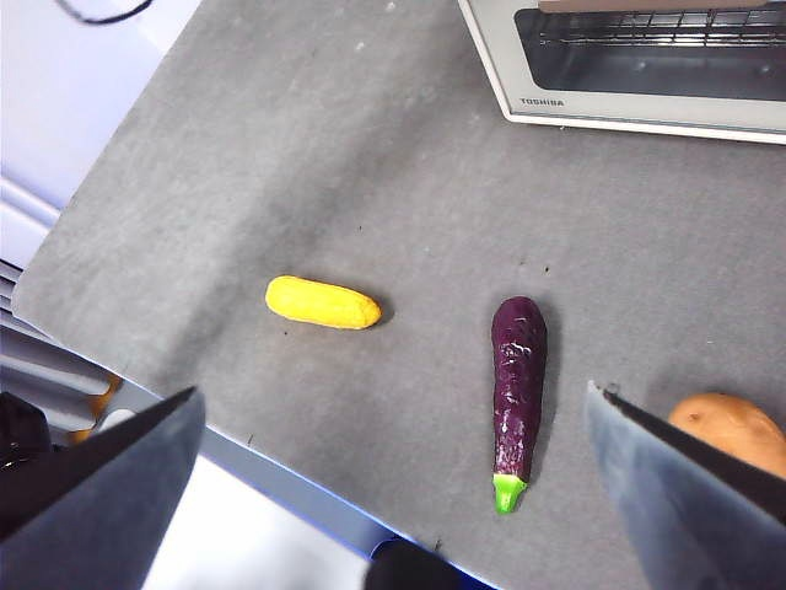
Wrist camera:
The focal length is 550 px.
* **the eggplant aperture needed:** 3.6 cm
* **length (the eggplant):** 15.4 cm
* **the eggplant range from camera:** 44.3 cm
